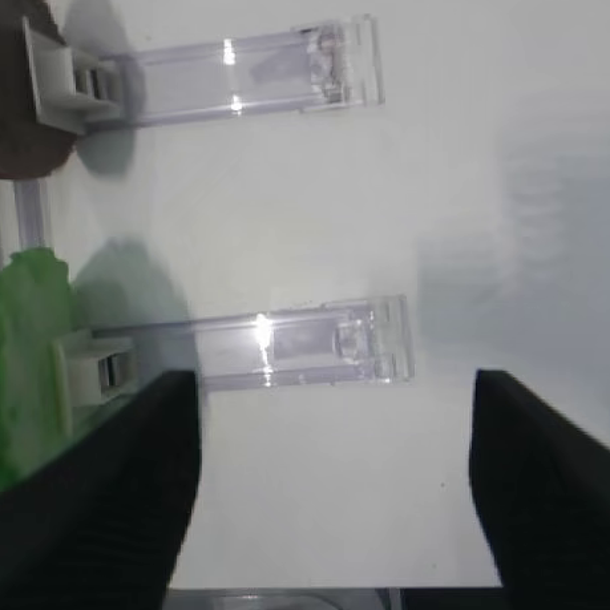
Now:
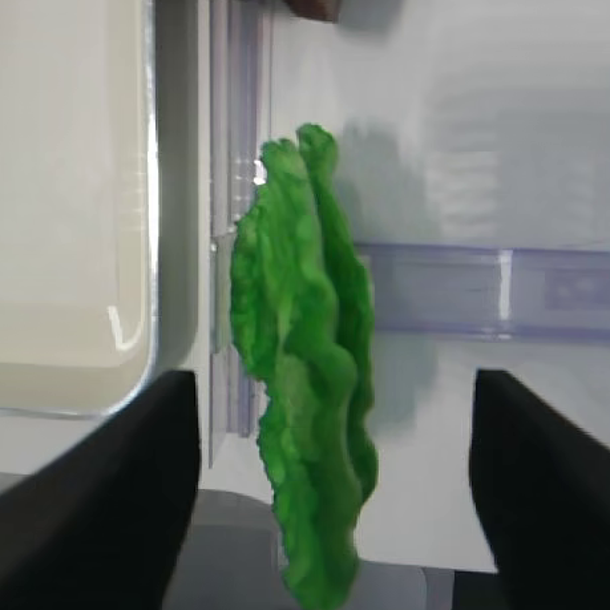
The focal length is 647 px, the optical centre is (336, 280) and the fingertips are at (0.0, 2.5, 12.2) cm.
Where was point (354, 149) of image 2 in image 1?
[114, 257]
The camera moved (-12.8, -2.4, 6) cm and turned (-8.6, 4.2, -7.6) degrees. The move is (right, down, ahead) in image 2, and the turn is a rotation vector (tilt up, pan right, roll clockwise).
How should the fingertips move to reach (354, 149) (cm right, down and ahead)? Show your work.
In image 1: (114, 257)
Lens distortion: small
Without the rotation = (114, 257) rotated by (8.6, -4.2, 7.6) degrees = (66, 122)
Disparity in x = 66 - 354 = -288 px
Pixels from centre = 66 - 336 = -270 px
Depth = (focal length × move right - pixels from centre × move ahead) / disparity = (647 × (-12.8) - (-270) × 6) / (-288) = (-8281.6 - (-1620)) / (-288) = -6661.6 / (-288) = 23.1 cm
Right of the camera = (x - centre x) × depth / focal length = (354 - 336) × 23.1 / 647 = 0.6 cm
Down from the camera = (y - centre y) × depth / focal length = (149 - 280) × 23.1 / 647 = -4.7 cm
From the fingertips = (right, down, depth) - fingertips = (0.6, -4.7, 23.1) - (0.0, 2.5, 12.2) = (0.6, -7.2, 10.9) cm
Between the fingers? no
